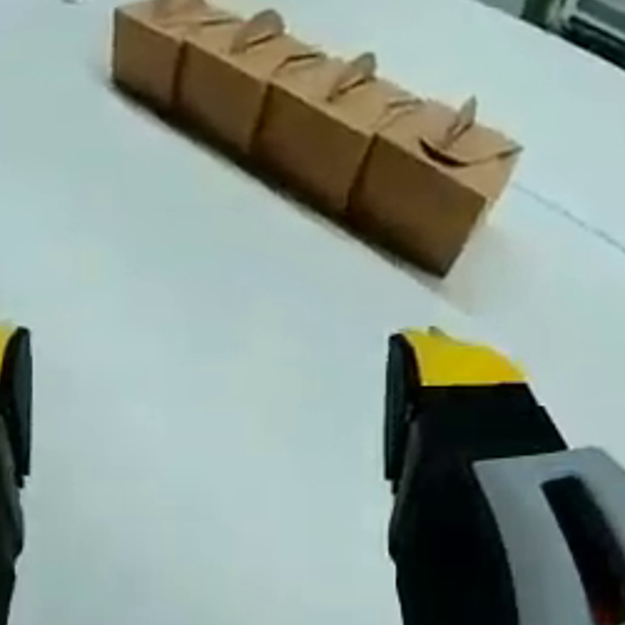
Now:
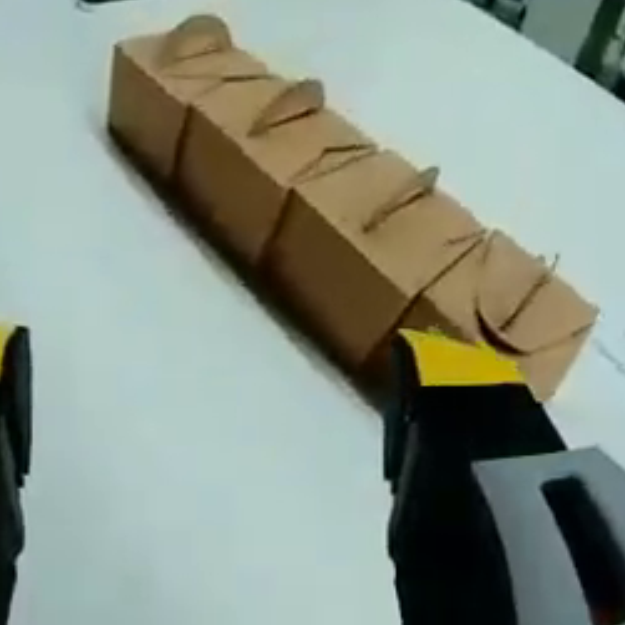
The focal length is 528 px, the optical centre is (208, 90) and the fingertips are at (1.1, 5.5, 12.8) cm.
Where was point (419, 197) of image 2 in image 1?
[363, 82]
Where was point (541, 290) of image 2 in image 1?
[469, 129]
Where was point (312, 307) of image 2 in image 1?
[299, 170]
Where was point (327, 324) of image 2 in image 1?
[313, 180]
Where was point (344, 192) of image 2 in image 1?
[308, 81]
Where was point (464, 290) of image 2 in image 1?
[409, 129]
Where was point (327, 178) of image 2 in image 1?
[295, 72]
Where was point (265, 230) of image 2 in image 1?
[251, 121]
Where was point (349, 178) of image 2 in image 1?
[310, 72]
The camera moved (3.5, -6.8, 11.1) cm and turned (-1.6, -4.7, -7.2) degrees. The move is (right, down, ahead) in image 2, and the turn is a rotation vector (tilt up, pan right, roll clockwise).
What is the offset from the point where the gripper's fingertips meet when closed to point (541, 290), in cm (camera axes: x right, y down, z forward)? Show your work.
Match in image 1: (469, 129)
Lens distortion: too large to triangulate
Depth ≈ 24.6 cm
Right of the camera ≈ 19.4 cm
Down from the camera ≈ 11.7 cm
From the fingertips = (right, down, depth) - fingertips = (19.4, 11.7, 24.6) - (1.1, 5.5, 12.8) = (18.3, 6.2, 11.8) cm
Between the fingers? no
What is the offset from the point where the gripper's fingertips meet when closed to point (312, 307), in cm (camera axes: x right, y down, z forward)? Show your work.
Match in image 1: (299, 170)
Lens distortion: too large to triangulate
Depth ≈ 30.5 cm
Right of the camera ≈ 6.5 cm
Down from the camera ≈ 13.6 cm
From the fingertips = (right, down, depth) - fingertips = (6.5, 13.6, 30.5) - (1.1, 5.5, 12.8) = (5.4, 8.1, 17.7) cm
Between the fingers? no
